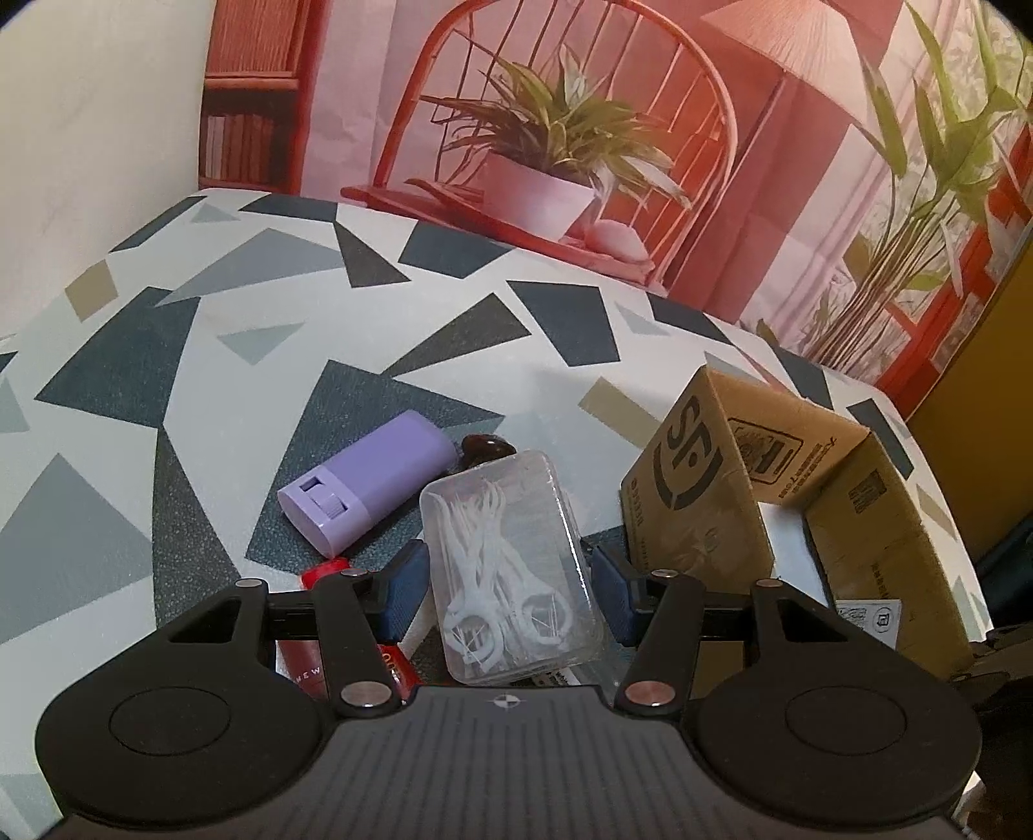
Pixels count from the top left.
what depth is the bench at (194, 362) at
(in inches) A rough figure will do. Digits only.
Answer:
10
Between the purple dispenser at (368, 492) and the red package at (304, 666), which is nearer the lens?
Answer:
red package
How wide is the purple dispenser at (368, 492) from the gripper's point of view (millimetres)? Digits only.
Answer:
37
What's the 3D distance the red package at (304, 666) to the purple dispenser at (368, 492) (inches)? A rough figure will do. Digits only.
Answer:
3
